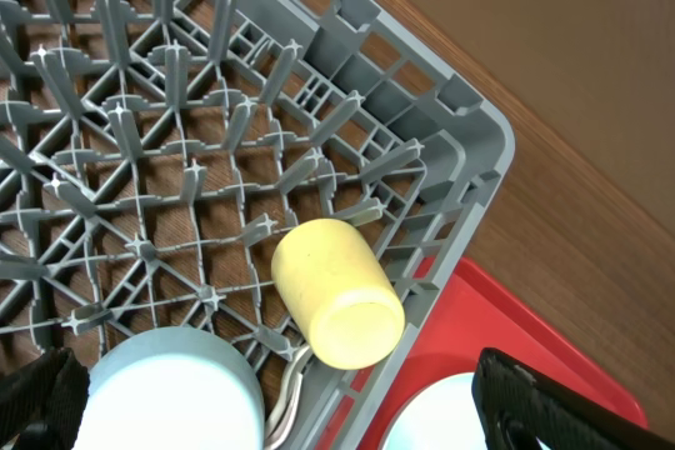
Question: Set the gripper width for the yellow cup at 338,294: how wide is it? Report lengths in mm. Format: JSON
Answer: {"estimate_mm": 62}

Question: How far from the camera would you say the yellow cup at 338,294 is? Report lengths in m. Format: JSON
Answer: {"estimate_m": 0.223}

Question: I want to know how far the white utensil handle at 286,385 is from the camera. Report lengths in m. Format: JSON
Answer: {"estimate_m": 0.278}

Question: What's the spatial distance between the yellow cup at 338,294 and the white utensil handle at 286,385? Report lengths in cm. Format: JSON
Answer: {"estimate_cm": 9.4}

